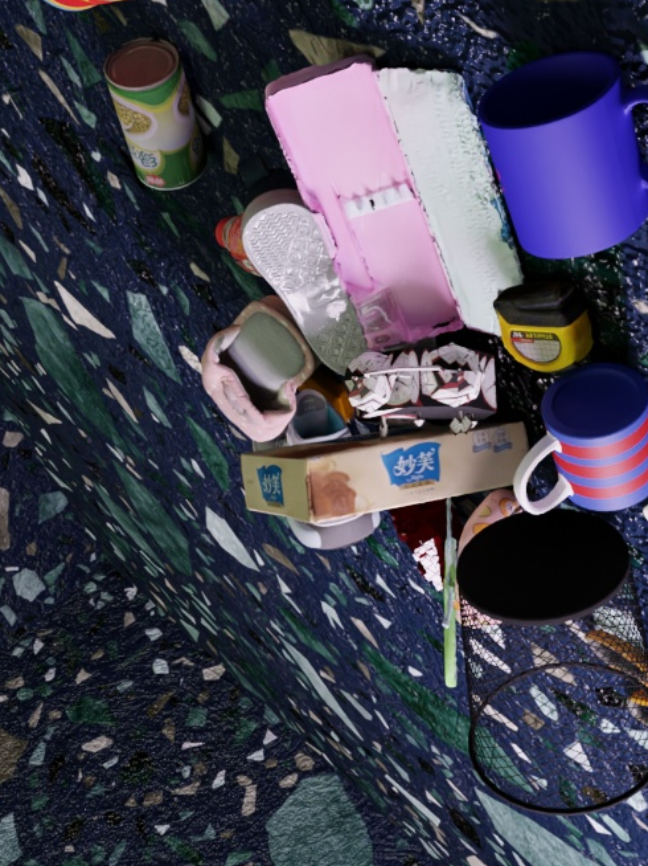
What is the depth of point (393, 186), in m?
0.850
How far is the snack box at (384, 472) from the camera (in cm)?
104.7
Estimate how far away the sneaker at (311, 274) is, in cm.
100.4
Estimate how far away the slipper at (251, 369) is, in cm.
117.8
